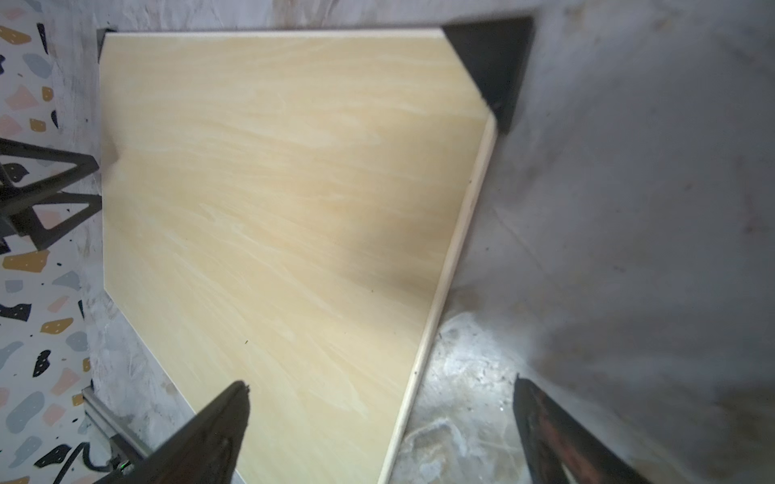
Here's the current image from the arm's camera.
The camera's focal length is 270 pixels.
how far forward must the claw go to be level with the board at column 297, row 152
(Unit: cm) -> ~10.1 cm
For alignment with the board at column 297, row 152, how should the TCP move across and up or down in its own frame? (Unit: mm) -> left 51 mm, then up 60 mm
